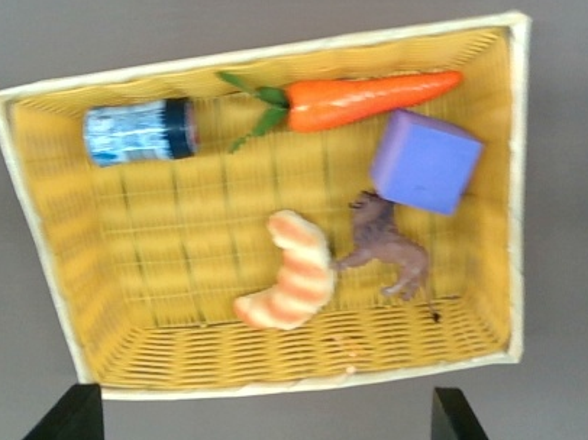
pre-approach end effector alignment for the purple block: right 10.0 cm and up 5.3 cm
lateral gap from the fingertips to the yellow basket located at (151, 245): left 13.2 cm
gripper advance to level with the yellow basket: 35.0 cm
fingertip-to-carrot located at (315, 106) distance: 30.0 cm
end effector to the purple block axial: 26.9 cm
